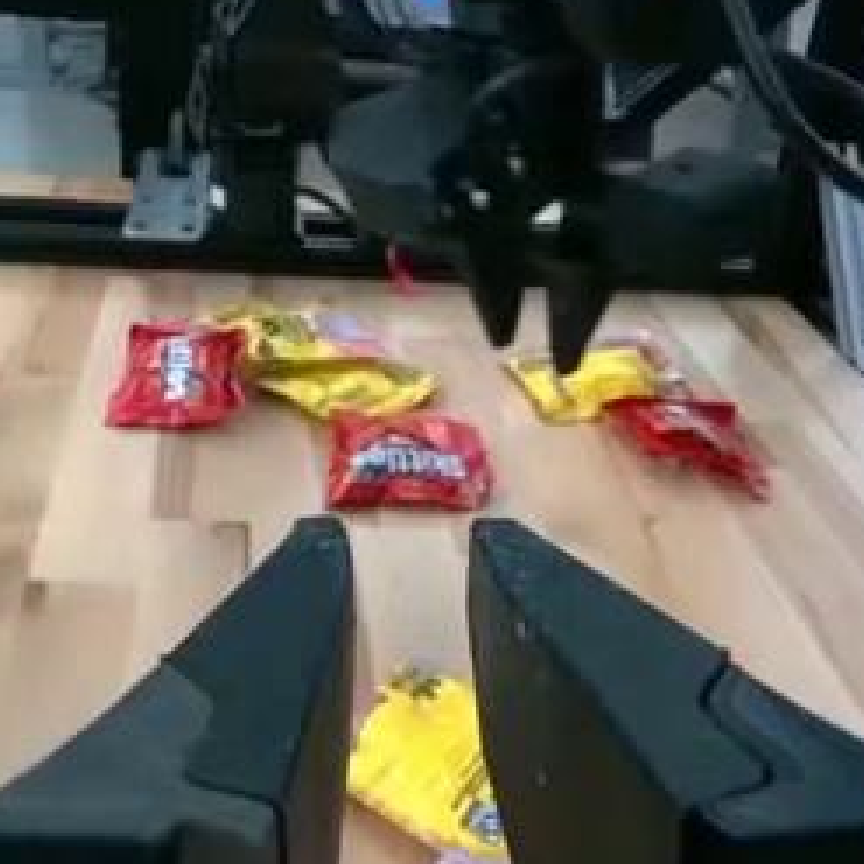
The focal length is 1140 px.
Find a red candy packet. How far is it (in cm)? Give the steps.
Location: (180, 390)
Opposite edges: (124, 376), (239, 376)
Apparent size = 239 - 124 = 115 px
True size ~ 5.9 cm
Depth = focal length * true size / apparent size = 1140 * 5.9 / 115 = 58.5 cm
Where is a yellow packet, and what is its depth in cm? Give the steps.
Location: (617, 376)
Opposite edges: (526, 393), (658, 376)
Apparent size = sqrt((658 - 526)**2 + (393 - 376)**2) = 133 px
True size ~ 7.2 cm
Depth = focal length * true size / apparent size = 1140 * 7.2 / 133 = 61.7 cm
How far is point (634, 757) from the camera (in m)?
0.065
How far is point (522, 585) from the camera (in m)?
0.089
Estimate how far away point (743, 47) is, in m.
0.319
